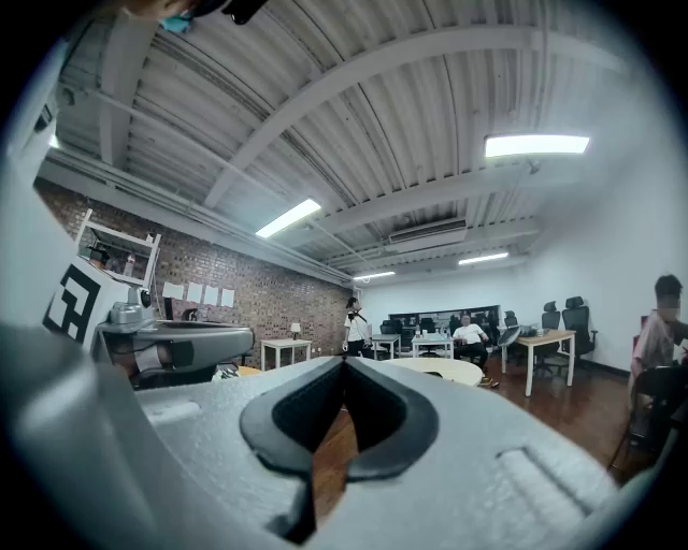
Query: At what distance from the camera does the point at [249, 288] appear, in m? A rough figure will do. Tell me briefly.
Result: Roughly 2.8 m.
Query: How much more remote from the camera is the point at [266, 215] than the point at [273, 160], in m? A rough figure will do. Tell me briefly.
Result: My estimate is 1.0 m.
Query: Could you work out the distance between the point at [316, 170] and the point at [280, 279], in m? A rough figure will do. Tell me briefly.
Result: About 2.4 m, straight-line.
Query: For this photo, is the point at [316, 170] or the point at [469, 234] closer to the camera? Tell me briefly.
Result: The point at [316, 170], I think.
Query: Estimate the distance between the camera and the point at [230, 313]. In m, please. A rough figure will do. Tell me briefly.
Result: That's 2.4 m.
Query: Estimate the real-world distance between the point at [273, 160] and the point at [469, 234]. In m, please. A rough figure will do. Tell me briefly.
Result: That's roughly 3.8 m.
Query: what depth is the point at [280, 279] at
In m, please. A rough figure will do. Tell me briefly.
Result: Close to 3.4 m.
